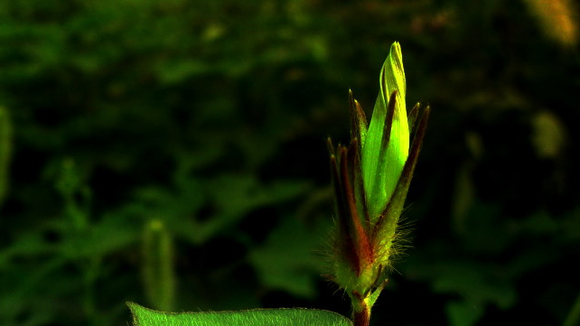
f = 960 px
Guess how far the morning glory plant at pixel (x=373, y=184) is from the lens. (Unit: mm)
Maybe 141 mm.
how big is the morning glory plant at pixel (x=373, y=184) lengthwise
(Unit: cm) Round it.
Roughly 4 cm.
